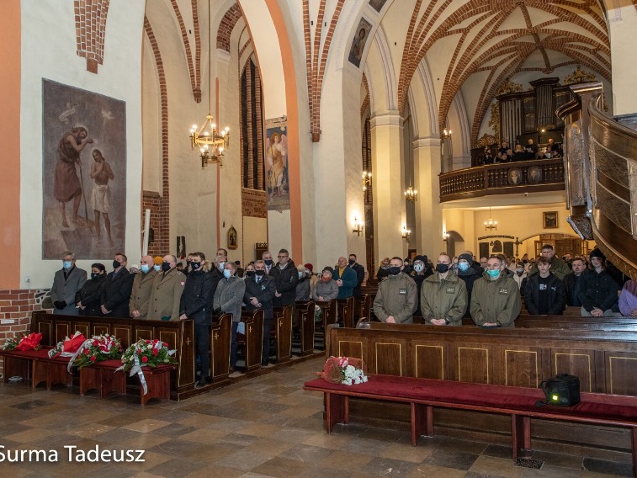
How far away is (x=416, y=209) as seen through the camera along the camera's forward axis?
70.6 ft

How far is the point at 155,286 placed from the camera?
7.59 meters

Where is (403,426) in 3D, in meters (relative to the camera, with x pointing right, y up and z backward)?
(0.81, -1.77, -5.39)

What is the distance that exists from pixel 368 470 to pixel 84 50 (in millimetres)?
7802

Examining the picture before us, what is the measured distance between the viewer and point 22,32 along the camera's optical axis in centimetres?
815

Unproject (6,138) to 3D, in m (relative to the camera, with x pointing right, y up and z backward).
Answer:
(-4.38, 1.41, -8.02)

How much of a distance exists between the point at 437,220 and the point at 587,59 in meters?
9.11

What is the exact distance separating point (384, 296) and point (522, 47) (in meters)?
19.2

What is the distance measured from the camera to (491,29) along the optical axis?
66.0 ft

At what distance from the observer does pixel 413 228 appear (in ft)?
82.7

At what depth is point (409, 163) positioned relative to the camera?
86.3 ft

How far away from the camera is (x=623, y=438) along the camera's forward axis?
4.54 m

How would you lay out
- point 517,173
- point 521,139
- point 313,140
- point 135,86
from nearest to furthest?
point 135,86 < point 313,140 < point 517,173 < point 521,139

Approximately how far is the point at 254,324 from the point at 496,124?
64.6ft

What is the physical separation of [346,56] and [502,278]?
920 centimetres

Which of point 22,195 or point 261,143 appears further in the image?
point 261,143

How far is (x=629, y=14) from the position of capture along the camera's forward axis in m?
11.3

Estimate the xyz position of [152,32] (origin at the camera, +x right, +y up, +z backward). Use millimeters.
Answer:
(-4275, 5329, -14715)

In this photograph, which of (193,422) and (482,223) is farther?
(482,223)

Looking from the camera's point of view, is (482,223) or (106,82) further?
(482,223)

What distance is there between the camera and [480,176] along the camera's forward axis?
20.0m

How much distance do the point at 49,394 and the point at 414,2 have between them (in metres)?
13.9

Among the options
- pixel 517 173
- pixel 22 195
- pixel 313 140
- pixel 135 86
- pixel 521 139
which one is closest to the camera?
pixel 22 195
